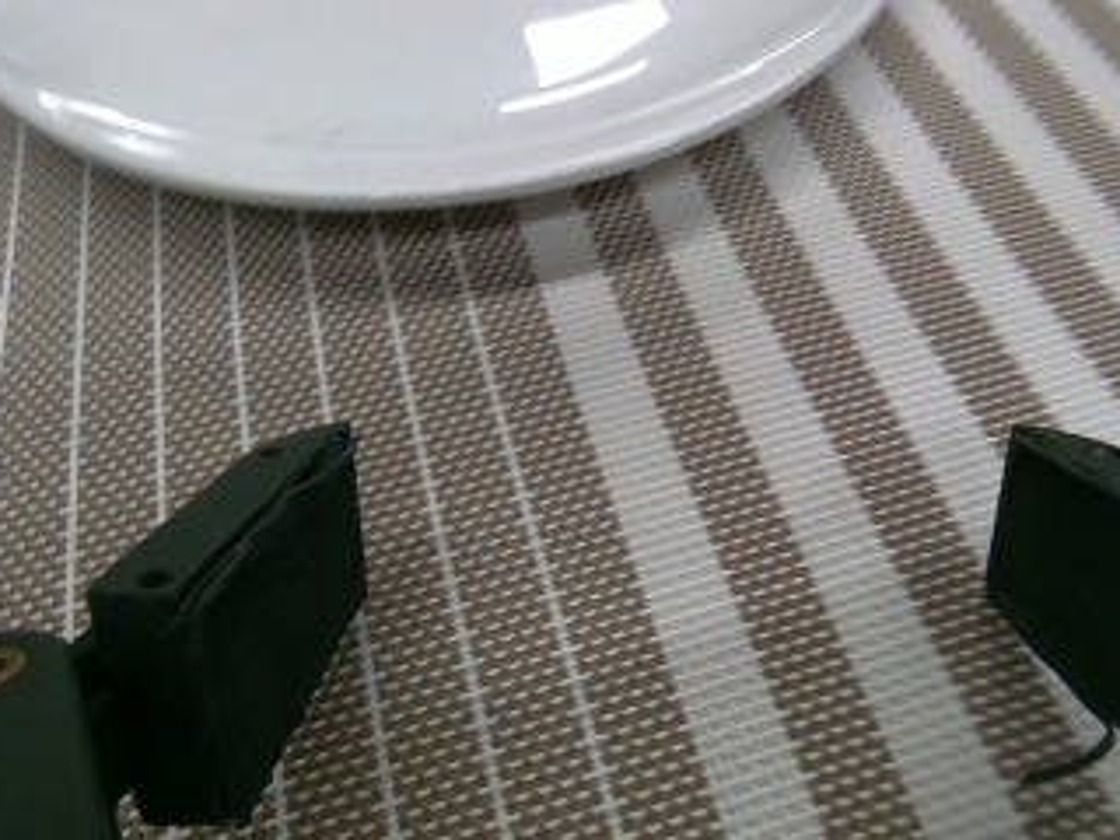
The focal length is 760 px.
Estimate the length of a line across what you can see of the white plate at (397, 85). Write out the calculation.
Actual size ~ 12.6 cm
Edge pixels: (5, 105), (768, 105)
Size in pixels = 768 - 5 = 763 px
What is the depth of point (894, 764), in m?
0.09
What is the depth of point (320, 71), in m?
0.15
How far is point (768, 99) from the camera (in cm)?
12.5
